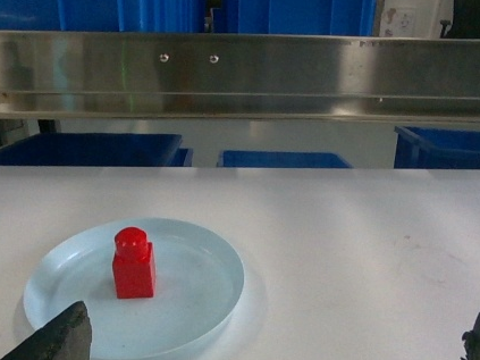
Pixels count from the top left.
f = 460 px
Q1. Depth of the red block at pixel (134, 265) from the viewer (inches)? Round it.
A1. Roughly 14 in.

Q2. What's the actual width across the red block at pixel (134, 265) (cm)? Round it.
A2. Roughly 3 cm.

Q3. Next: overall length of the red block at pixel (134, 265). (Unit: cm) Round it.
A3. Roughly 6 cm.

